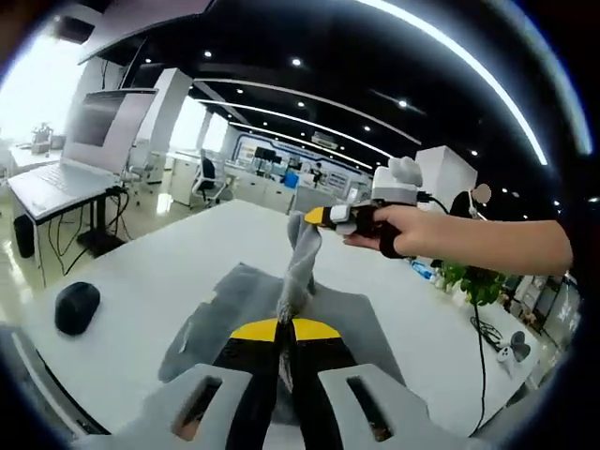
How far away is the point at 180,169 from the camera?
9.517 feet

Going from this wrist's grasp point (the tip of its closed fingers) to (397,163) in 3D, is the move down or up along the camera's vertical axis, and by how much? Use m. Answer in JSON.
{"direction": "up", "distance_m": 0.140}

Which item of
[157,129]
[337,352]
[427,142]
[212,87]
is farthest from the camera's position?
[212,87]

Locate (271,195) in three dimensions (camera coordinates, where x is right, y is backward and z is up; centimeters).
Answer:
(-32.0, -278.3, 47.0)

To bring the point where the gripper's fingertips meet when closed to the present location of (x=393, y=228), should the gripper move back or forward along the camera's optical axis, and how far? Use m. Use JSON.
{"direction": "forward", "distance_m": 0.113}

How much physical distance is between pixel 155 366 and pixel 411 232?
342mm

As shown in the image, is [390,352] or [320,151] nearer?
[390,352]

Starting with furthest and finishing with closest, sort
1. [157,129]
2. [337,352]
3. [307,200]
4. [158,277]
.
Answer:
[157,129]
[307,200]
[158,277]
[337,352]

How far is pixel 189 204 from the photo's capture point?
116.91 inches

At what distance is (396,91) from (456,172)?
6.126 ft

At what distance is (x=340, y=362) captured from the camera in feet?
0.217

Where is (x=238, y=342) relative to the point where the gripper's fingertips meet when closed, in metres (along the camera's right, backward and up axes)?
(-0.024, 0.044, -0.003)

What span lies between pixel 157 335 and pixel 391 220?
13.61 inches

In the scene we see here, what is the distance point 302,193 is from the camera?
8.392 feet

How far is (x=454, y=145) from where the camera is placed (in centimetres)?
281.8

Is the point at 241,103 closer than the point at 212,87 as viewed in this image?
No

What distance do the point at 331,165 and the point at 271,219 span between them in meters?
4.910

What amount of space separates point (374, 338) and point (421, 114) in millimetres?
3817

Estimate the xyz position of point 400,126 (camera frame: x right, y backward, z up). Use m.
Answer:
(2.242, -3.328, 2.153)

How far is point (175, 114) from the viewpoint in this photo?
128.73 inches

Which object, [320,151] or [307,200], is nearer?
[307,200]

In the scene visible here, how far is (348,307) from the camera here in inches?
16.90

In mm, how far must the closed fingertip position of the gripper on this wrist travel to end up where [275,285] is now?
315

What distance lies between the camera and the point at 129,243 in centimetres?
33.8

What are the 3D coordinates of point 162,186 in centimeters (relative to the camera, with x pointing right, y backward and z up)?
(-286.4, -358.5, 92.9)

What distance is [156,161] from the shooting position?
2.939 m

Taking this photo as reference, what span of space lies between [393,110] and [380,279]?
3.617 m
